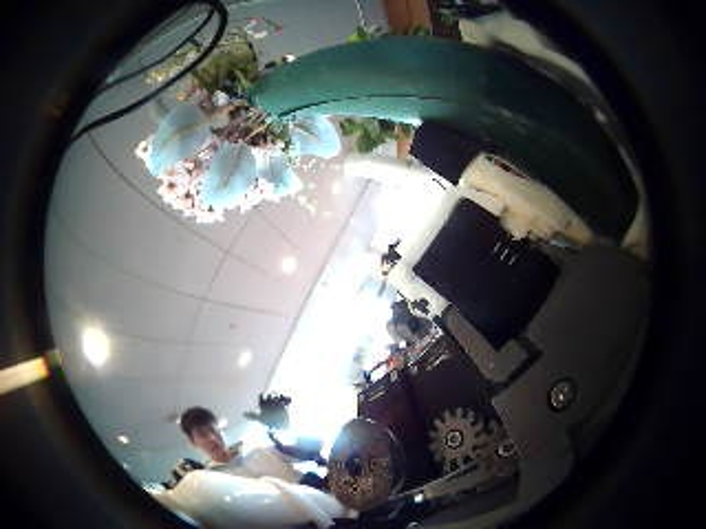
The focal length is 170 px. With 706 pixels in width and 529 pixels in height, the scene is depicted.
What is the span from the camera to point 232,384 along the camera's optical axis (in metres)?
1.847

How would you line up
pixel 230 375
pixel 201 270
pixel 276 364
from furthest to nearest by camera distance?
pixel 276 364 > pixel 230 375 > pixel 201 270

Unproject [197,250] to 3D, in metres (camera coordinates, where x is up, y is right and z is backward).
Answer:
(0.095, -1.363, -1.180)

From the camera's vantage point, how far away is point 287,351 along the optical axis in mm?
3039

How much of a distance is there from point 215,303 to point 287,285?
1.233 m

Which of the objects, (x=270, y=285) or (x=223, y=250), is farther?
(x=270, y=285)

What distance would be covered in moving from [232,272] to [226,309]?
46.5cm

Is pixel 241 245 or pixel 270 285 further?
pixel 270 285

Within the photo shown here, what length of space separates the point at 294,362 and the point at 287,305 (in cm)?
131.0

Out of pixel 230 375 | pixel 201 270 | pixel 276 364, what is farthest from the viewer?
pixel 276 364

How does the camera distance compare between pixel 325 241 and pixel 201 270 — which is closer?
pixel 201 270

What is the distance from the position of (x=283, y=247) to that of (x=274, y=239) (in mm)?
228

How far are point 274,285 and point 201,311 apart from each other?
43.38 inches

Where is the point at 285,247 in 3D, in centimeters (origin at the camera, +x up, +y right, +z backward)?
(18.2, -89.5, -231.6)

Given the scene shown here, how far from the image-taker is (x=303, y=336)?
314.4 cm

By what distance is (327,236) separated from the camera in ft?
10.836

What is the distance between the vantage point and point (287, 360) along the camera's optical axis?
298.3 cm

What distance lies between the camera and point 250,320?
2.026 m

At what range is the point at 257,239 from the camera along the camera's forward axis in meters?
1.810

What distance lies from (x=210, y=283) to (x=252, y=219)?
819 mm

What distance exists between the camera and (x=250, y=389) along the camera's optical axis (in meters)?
2.243

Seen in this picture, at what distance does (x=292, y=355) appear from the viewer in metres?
3.011

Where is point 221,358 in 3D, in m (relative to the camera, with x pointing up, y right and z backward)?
(-1.275, -1.644, -1.633)
